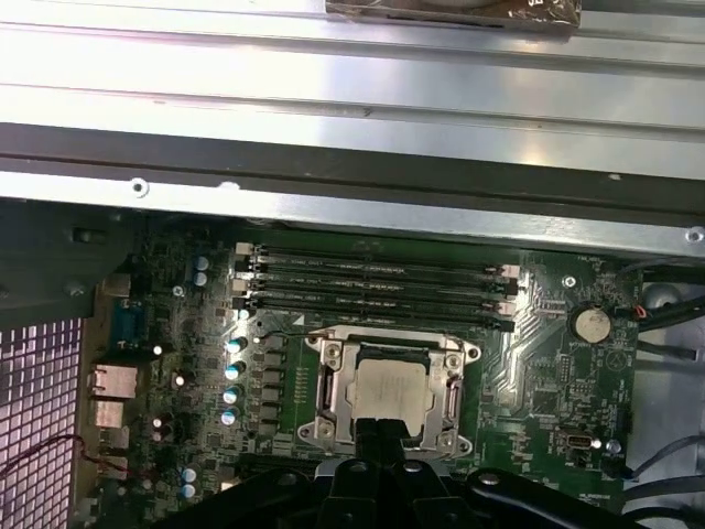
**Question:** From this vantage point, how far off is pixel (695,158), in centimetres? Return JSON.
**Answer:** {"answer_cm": 27.7}

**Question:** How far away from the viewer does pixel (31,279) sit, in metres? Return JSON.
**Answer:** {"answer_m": 0.159}

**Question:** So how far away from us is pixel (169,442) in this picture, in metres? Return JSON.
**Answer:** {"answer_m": 0.262}

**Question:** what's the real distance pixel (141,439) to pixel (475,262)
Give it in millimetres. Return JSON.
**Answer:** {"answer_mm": 224}

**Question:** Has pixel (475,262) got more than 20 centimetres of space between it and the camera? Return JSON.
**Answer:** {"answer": true}

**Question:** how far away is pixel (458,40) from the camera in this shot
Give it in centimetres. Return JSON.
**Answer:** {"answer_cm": 28.2}

